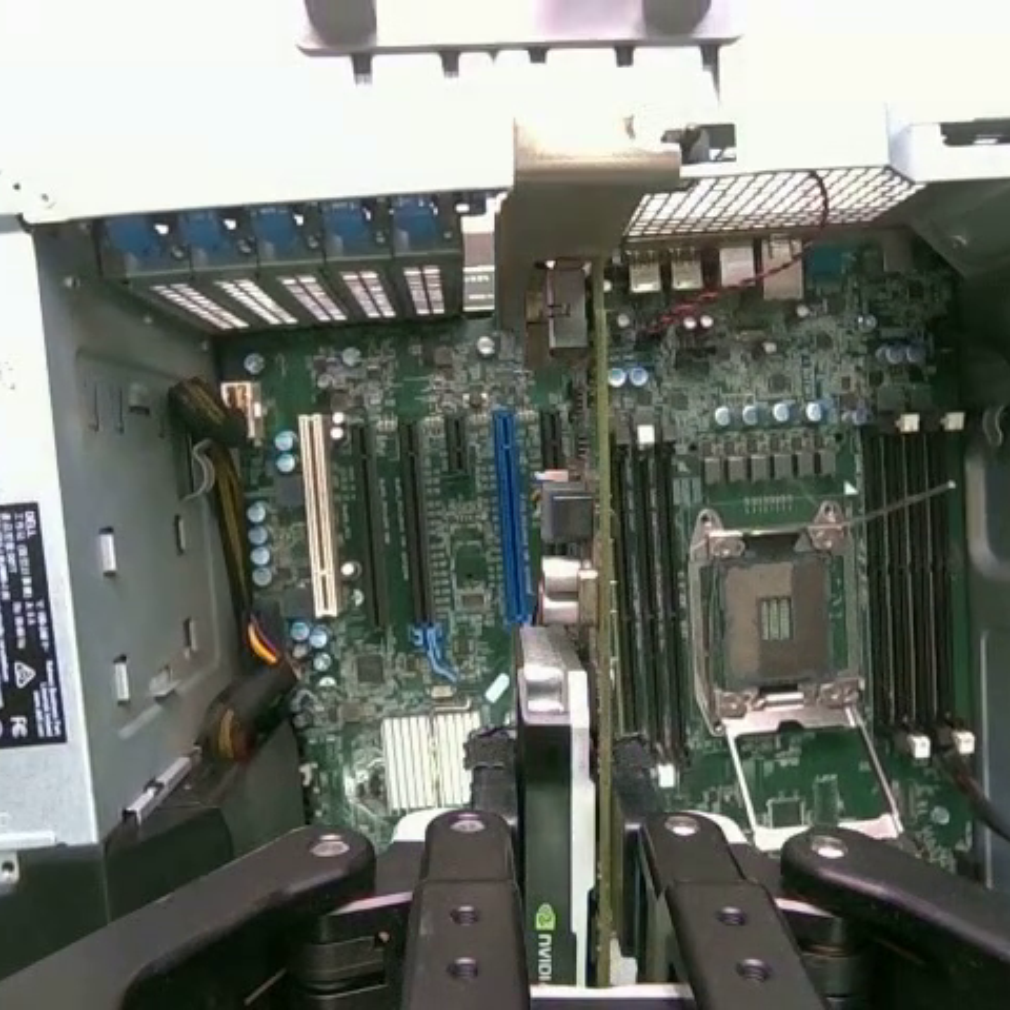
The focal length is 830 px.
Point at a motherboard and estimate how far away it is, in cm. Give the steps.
Location: (779, 405)
Edge pixels: (253, 579), (962, 549)
Size in pixels = √((962 − 253)² + (579 − 549)²) = 710 px
True size ≈ 31.5 cm
Distance from the camera = focal length × true size / size in pixels = 830 × 31.5 / 710 = 36.8 cm
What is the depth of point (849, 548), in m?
0.37
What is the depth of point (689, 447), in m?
0.37
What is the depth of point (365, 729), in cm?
36.6
